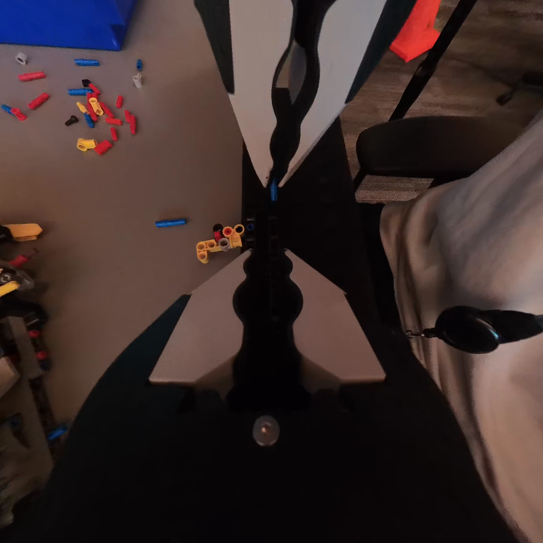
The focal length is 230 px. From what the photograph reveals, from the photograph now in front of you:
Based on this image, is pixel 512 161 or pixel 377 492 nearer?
pixel 377 492

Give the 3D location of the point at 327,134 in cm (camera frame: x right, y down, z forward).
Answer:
(5.5, -13.3, 22.1)

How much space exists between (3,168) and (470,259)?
15.41 inches

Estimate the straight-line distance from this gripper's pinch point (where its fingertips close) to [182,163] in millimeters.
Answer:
142

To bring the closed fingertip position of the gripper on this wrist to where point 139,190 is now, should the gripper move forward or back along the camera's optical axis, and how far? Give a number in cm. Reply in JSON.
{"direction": "forward", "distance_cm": 5.3}

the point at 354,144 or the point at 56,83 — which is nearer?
the point at 56,83

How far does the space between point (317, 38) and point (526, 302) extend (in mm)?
180

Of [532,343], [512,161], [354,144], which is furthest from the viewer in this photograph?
[354,144]

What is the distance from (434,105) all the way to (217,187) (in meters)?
1.84

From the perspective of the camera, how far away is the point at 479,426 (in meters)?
0.15

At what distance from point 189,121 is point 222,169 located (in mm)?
74

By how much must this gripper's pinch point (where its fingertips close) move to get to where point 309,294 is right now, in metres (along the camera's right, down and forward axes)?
(0.016, 0.024, -0.057)

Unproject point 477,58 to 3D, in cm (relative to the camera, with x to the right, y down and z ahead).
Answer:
(146.2, -150.6, 161.5)

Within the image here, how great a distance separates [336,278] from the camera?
16.7 centimetres

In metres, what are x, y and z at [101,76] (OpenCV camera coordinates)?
(-0.190, -0.219, 0.255)

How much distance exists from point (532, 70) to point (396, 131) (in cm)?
249.2

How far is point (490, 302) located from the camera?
14.7 cm

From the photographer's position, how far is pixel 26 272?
17.3cm

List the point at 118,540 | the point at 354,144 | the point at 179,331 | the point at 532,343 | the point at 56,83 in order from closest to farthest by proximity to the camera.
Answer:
the point at 118,540, the point at 179,331, the point at 532,343, the point at 56,83, the point at 354,144

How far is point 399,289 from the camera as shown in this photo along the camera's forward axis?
0.23 metres

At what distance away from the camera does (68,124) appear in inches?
8.85

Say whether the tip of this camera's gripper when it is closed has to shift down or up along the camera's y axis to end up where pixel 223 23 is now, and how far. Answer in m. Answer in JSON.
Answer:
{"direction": "up", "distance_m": 0.081}

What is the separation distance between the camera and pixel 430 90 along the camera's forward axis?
144.8 centimetres

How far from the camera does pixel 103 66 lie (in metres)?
0.26

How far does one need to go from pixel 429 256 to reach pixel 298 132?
0.17 m

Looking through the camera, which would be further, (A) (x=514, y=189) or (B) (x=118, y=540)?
(A) (x=514, y=189)

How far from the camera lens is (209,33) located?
8.9 centimetres
